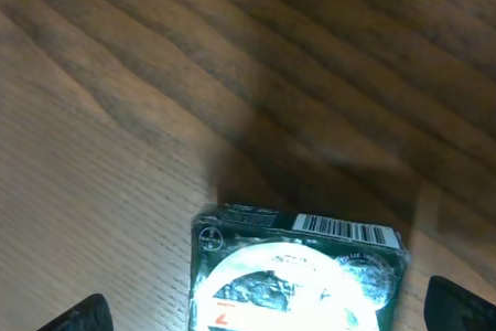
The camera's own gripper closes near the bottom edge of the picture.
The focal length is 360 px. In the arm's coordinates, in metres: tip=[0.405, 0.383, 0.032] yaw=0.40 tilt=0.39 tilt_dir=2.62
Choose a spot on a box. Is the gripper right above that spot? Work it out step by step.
Box: at (293, 305)
Going straight down, the gripper lands at: (267, 298)
Offset right in the picture ≈ 0.008 m
Offset up in the picture ≈ -0.001 m
Picture right, in the arm's axes = (cos(yaw), sin(yaw)) = (cos(0.40), sin(0.40)) = (0.921, 0.389)
Picture up, in the arm's axes = (-sin(yaw), cos(yaw)) = (-0.389, 0.921)
Move = offset right × picture right + offset up × picture up = 0.008 × (0.921, 0.389) + (-0.001) × (-0.389, 0.921) = (0.008, 0.002) m
New position = tip + move = (0.405, 0.383) + (0.008, 0.002) = (0.413, 0.385) m
Length of the move = √(0.008² + 0.002²) = 0.008 m
Lined up (within 0.02 m)? 0.008 < 0.02, so yes
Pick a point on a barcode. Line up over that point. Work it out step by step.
Barcode: at (333, 224)
Going straight down, the gripper lands at: (267, 298)
Offset right in the picture ≈ 0.018 m
Offset up in the picture ≈ 0.020 m
Picture right, in the arm's axes = (cos(yaw), sin(yaw)) = (cos(0.40), sin(0.40)) = (0.921, 0.389)
Picture up, in the arm's axes = (-sin(yaw), cos(yaw)) = (-0.389, 0.921)
Move = offset right × picture right + offset up × picture up = 0.018 × (0.921, 0.389) + 0.020 × (-0.389, 0.921) = (0.009, 0.025) m
New position = tip + move = (0.405, 0.383) + (0.009, 0.025) = (0.414, 0.408) m
Length of the move = √(0.009² + 0.025²) = 0.027 m
Already lined up (within 0.02 m)? 0.027 ≥ 0.02, so no
